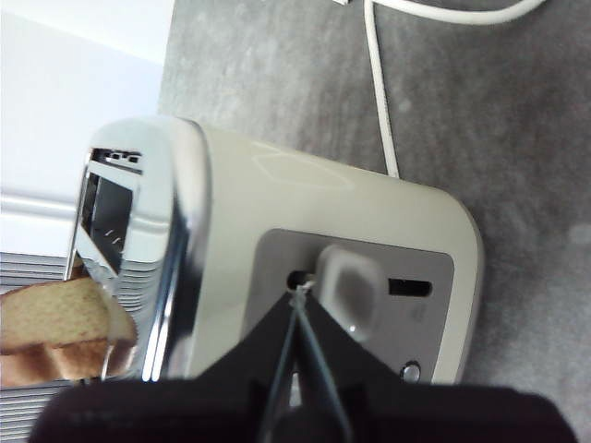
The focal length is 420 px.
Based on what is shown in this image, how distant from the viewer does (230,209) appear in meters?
0.138

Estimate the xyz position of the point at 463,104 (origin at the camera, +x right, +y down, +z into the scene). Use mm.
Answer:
(101, -73, 264)

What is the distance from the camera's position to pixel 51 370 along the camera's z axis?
0.185 metres

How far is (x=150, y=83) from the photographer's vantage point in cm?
141.3

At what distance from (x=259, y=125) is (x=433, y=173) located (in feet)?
0.881

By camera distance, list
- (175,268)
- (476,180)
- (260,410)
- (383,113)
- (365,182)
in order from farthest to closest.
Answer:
(383,113)
(476,180)
(365,182)
(175,268)
(260,410)

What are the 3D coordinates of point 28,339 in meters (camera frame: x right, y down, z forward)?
(-0.124, 0.054, 0.188)

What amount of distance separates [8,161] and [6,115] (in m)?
0.134

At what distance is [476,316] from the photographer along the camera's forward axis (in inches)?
8.70

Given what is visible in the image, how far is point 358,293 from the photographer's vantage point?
14.3cm

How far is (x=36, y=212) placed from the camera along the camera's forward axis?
4.140 ft

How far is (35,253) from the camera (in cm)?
126.7

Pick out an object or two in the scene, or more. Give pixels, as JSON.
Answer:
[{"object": "white power cord", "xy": [383, 102]}]

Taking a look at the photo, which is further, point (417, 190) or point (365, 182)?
point (417, 190)

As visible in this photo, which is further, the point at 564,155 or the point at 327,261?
the point at 564,155

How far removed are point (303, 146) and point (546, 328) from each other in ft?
0.871

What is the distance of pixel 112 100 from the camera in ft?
4.457
